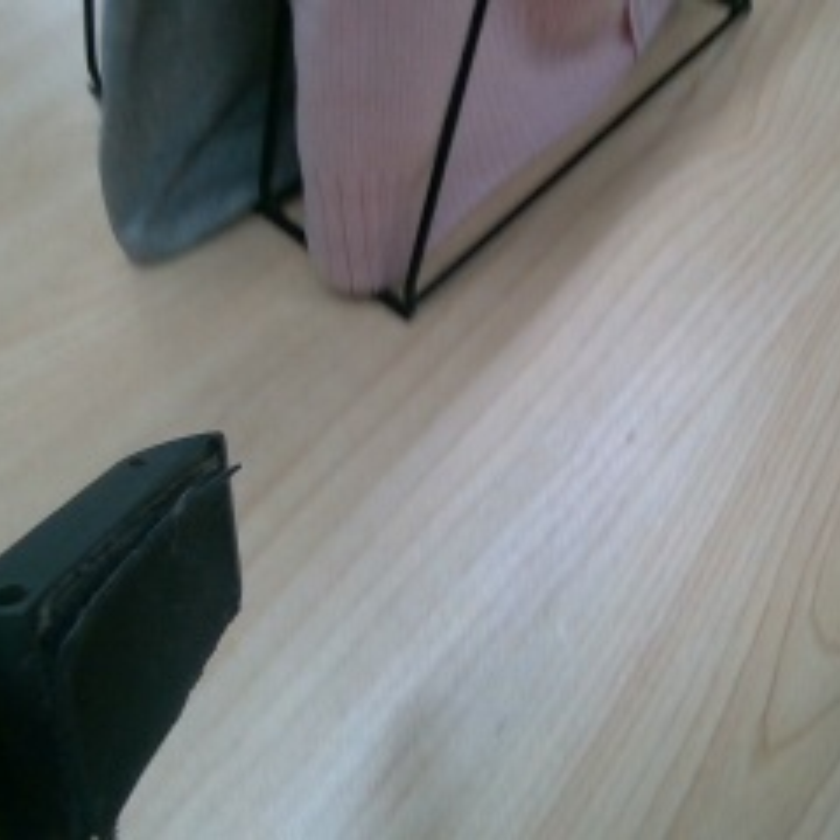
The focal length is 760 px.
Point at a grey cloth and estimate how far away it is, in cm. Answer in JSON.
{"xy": [183, 47], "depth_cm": 19.3}
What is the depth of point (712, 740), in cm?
16.6
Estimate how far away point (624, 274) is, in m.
0.23
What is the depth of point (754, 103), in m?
0.27
